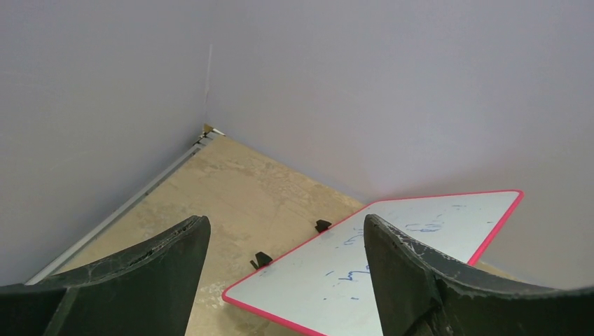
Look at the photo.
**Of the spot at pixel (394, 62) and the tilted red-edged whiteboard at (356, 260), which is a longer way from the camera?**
the spot at pixel (394, 62)

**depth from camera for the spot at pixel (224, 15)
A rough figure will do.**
around 580 mm

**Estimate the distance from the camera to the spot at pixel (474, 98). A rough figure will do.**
around 503 mm

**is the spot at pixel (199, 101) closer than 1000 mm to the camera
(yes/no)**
yes

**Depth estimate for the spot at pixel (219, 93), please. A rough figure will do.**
around 691 mm

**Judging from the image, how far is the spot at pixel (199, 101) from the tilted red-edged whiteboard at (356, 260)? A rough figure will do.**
around 506 mm

